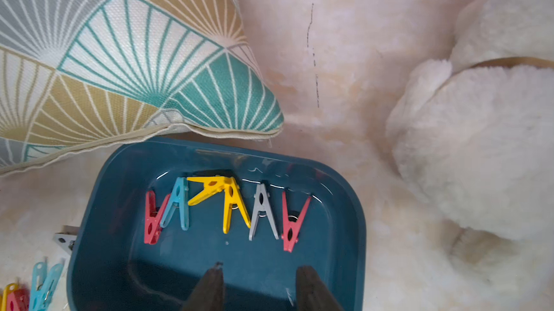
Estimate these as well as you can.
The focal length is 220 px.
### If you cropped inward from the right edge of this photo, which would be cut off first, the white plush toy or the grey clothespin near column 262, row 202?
the white plush toy

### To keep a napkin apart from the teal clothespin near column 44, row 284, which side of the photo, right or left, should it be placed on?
right

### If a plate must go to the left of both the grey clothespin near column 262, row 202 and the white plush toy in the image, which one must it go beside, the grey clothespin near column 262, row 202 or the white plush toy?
the grey clothespin

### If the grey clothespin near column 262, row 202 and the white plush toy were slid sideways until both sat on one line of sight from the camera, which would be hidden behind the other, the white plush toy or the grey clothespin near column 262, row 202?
the grey clothespin

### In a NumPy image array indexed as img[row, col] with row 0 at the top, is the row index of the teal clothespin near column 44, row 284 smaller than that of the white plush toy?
no

